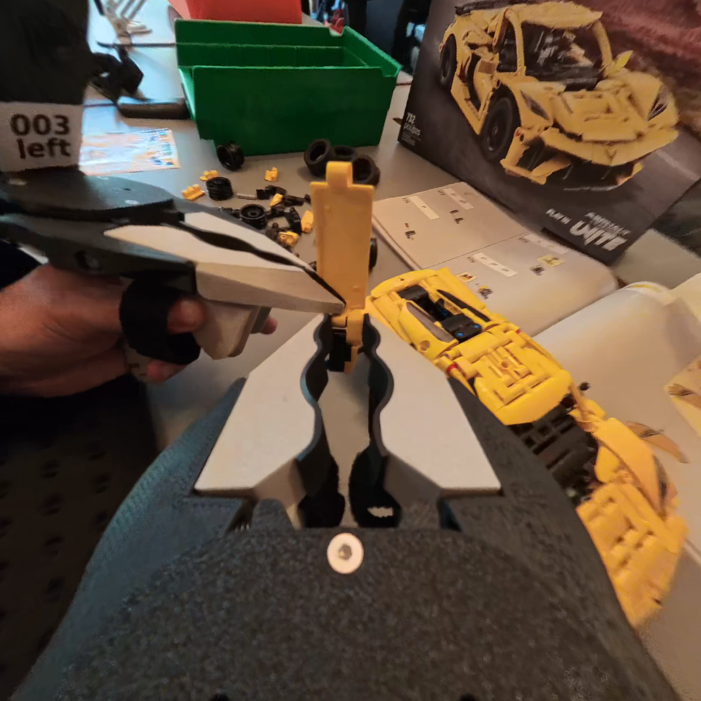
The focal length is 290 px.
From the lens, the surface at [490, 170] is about 42.2 cm away.
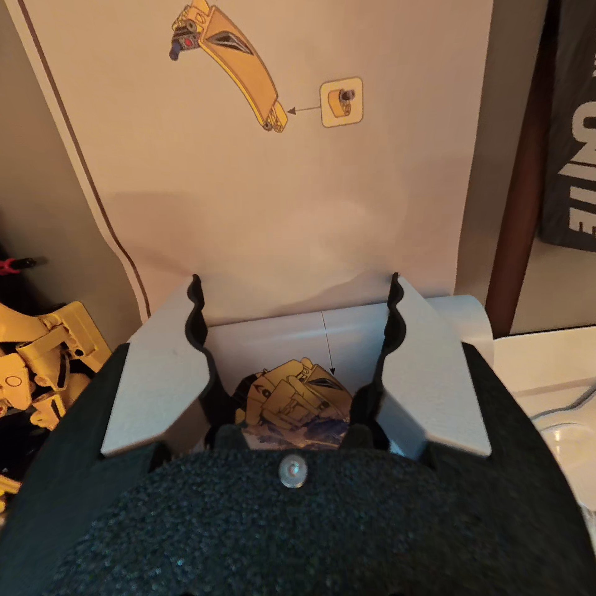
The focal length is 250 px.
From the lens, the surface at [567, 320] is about 16.8 cm away.
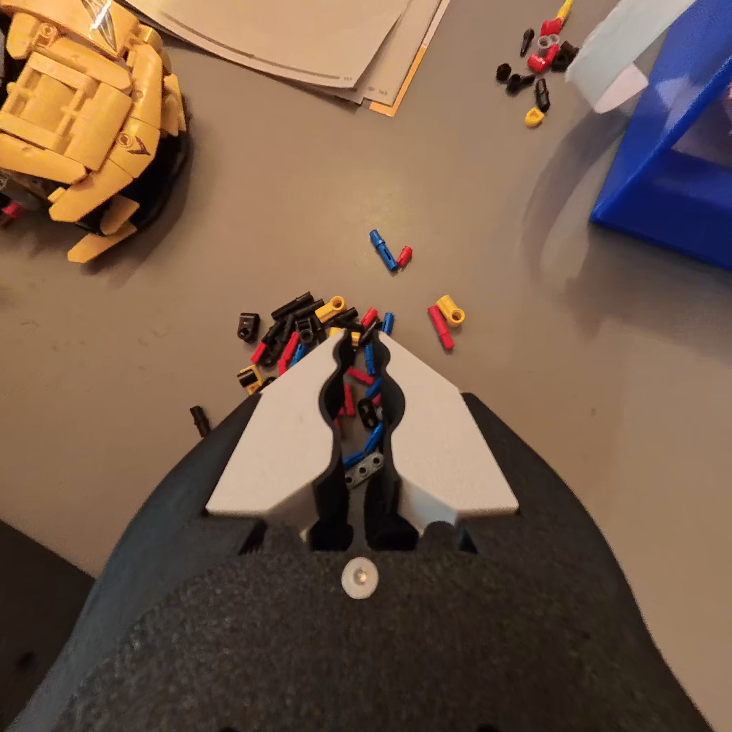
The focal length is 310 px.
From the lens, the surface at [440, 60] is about 17.9 cm away.
